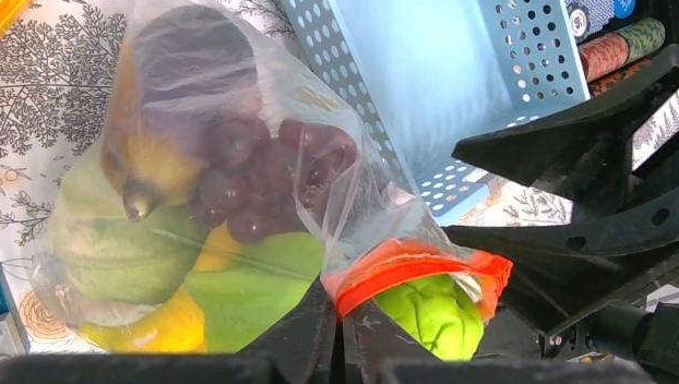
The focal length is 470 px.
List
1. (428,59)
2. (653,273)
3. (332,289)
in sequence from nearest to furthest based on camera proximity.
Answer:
(332,289) → (653,273) → (428,59)

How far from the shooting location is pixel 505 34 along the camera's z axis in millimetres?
456

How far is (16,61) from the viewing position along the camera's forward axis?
0.976 feet

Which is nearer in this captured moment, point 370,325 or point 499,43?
point 370,325

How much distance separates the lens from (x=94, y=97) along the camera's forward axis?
0.318 meters

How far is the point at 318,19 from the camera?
1.091ft

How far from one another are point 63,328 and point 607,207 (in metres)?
0.344

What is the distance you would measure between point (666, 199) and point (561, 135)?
3.53 inches

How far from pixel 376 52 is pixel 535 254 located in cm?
25.7

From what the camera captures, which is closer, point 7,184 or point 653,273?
point 653,273

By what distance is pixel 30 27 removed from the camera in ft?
0.984

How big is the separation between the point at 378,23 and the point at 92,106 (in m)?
0.237

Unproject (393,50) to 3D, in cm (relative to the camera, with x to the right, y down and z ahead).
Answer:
(4.8, -12.5, 42.1)

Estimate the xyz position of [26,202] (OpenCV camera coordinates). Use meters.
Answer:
(-0.201, 0.007, 0.302)

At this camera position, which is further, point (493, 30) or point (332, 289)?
point (493, 30)

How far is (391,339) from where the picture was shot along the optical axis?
8.8 cm

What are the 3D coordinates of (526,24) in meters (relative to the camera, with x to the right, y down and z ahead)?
(0.173, -0.154, 0.437)

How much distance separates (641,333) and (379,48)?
420mm

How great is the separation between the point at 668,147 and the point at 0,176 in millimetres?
380

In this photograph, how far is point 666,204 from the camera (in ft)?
0.542

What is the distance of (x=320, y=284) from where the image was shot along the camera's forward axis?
0.125 metres

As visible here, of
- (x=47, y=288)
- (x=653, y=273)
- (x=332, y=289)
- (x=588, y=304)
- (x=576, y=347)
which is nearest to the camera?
(x=332, y=289)

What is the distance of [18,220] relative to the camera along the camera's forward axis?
300mm
